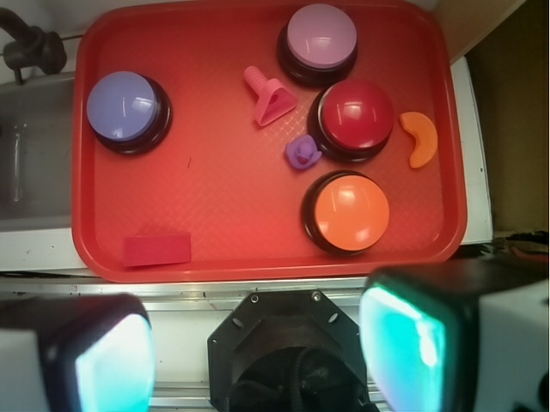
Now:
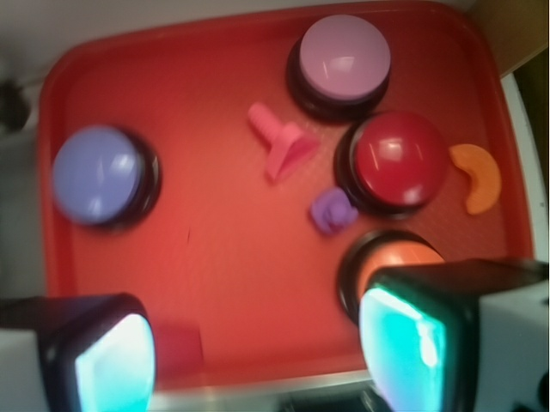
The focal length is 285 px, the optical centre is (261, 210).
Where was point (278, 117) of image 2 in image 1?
[268, 79]
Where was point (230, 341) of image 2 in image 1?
[214, 248]
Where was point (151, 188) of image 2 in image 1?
[163, 124]
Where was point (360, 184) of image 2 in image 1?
[324, 131]
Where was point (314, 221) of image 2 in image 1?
[288, 158]
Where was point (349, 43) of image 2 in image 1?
[325, 25]
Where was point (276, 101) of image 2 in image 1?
[267, 67]
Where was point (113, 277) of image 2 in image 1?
[125, 192]
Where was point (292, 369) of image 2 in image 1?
[260, 273]
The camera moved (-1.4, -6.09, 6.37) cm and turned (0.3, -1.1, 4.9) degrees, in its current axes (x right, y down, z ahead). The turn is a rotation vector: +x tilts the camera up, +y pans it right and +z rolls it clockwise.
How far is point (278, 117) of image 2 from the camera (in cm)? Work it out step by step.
Match in image 1: (268, 79)
Lens distortion: small
Without the rotation = (268, 79) rotated by (-0.3, 1.1, -4.9) degrees = (262, 80)
Parallax in y = 80 − 117 = -37 px
Pixels from centre = 80 − 210 = -130 px
Depth = (focal length × move down − pixels from centre × move ahead) / parallax = (285 × (-6.09) − (-130) × 6.37) / (-37) = (-1735.65 − (-828.1)) / (-37) = -907.55 / (-37) = 24.5 cm
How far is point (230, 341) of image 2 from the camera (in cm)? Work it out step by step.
Match in image 1: (214, 248)
Lens distortion: small
Without the rotation = (214, 248) rotated by (-0.3, 1.1, -4.9) degrees = (223, 253)
Parallax in y = 253 − 341 = -88 px
Pixels from centre = 253 − 210 = 43 px
Depth = (focal length × move down − pixels from centre × move ahead) / parallax = (285 × (-6.09) − 43 × 6.37) / (-88) = (-1735.65 − 273.91) / (-88) = -2009.56 / (-88) = 22.8 cm
